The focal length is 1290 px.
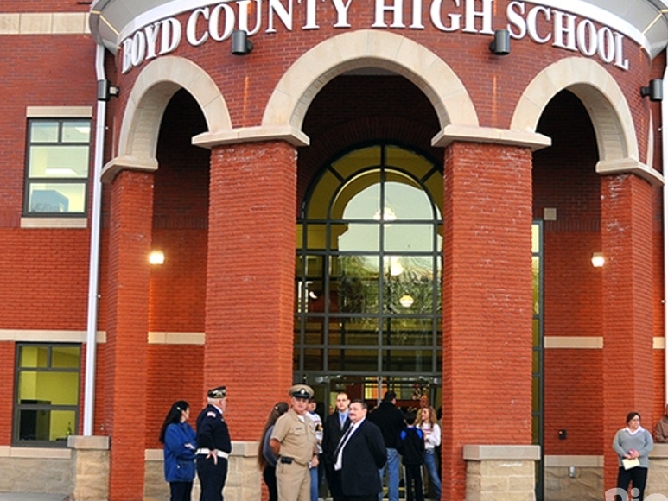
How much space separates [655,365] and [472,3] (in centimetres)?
708

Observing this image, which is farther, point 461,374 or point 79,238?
point 79,238

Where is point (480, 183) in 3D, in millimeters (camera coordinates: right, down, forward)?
(1969, -897, 17220)

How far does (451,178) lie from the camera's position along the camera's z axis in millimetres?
17237

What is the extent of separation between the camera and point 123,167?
64.4ft

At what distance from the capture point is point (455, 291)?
1698cm

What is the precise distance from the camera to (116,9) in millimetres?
19822

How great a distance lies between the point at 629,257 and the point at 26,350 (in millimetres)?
10136

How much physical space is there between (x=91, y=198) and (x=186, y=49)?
442 cm

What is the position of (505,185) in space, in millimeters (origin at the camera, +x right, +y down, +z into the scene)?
(2312, -881, 17345)

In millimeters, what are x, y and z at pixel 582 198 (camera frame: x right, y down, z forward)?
(4103, -863, 21187)

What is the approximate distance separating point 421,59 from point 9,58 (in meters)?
8.58

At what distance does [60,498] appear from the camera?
2064cm

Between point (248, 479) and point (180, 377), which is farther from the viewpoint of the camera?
point (180, 377)

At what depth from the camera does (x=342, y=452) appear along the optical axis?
14.2 m

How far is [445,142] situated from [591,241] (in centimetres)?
488

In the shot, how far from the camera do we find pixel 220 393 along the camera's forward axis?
48.4ft

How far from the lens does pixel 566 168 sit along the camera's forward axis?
21279 mm

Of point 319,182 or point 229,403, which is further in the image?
point 319,182

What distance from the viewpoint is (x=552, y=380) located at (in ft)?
68.8

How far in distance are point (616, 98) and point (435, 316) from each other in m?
4.75
